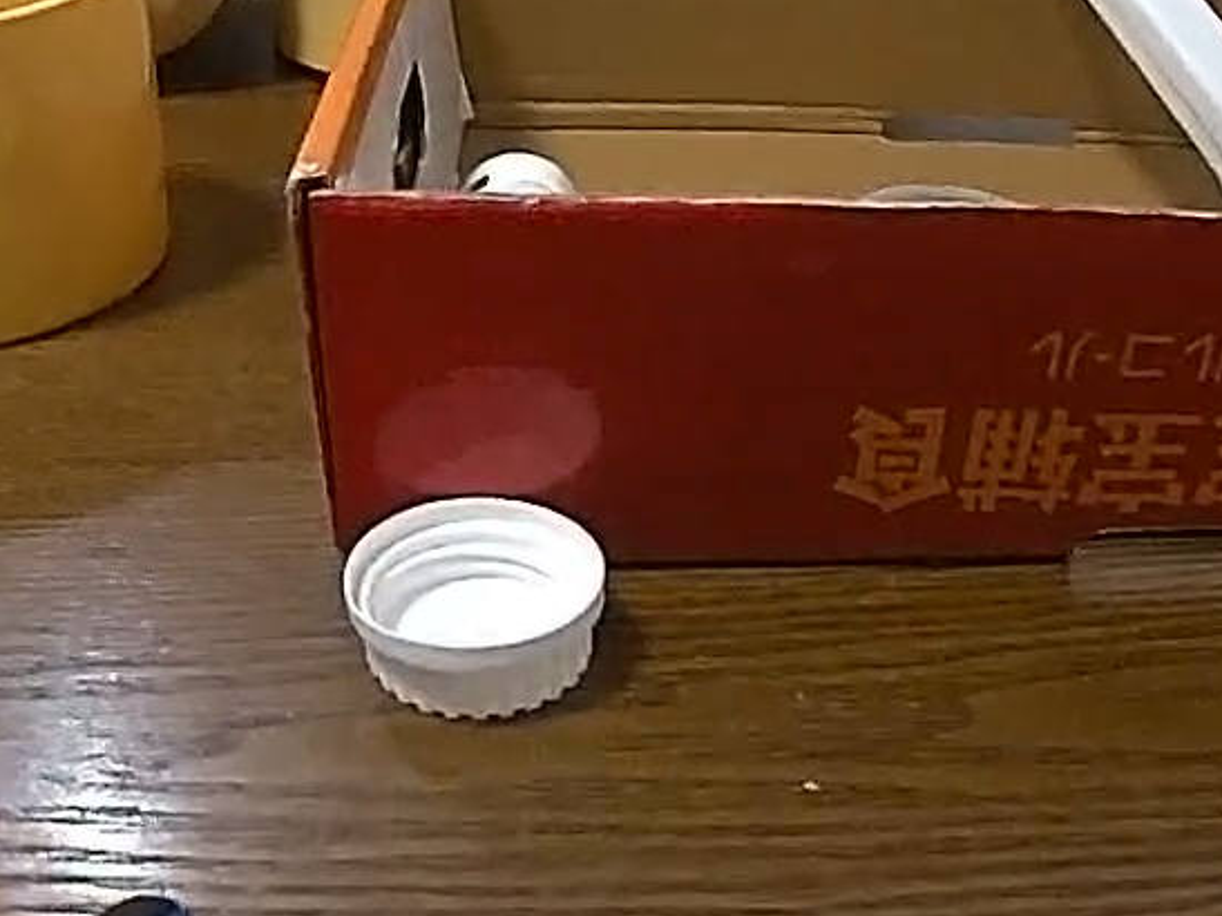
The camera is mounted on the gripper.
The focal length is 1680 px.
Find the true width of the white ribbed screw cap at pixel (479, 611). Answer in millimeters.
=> 42 mm
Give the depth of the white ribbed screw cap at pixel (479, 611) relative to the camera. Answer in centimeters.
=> 25.7 cm
